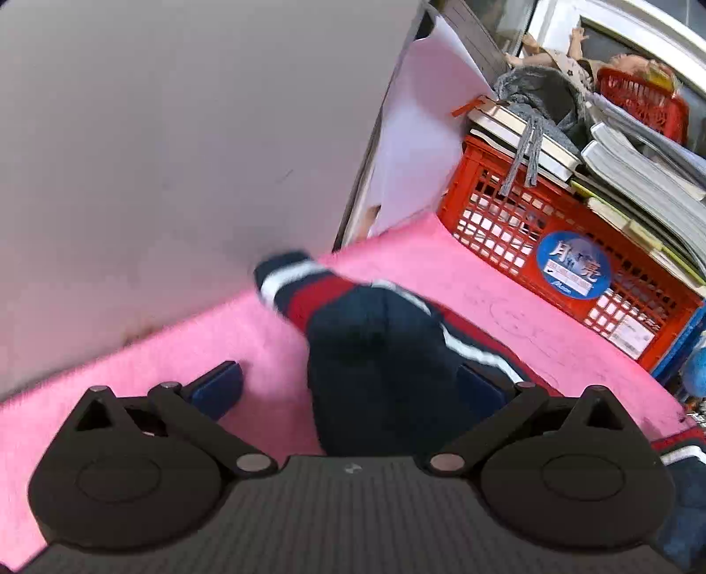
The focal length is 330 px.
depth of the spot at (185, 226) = 13.4 centimetres.
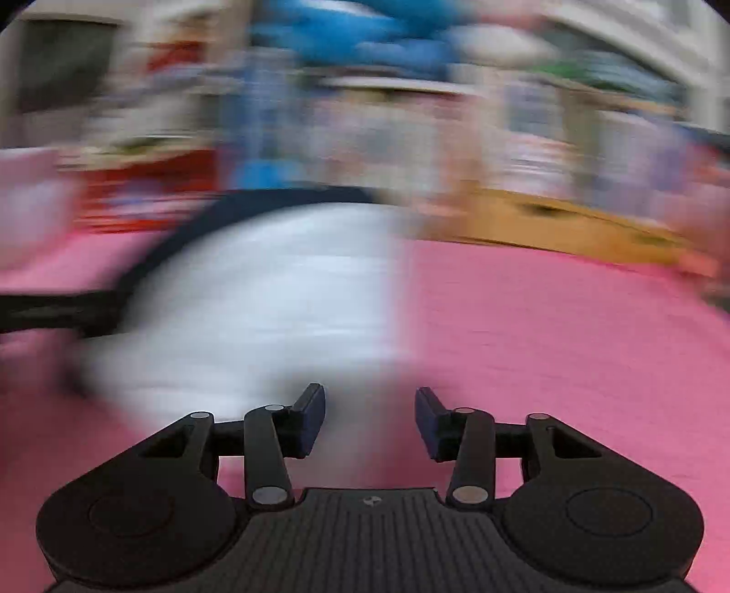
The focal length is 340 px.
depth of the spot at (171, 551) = 3.7 centimetres.
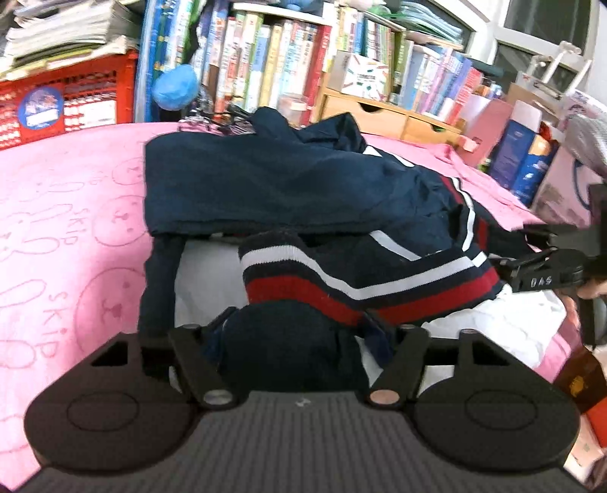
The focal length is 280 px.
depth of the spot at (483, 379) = 5.7 centimetres.
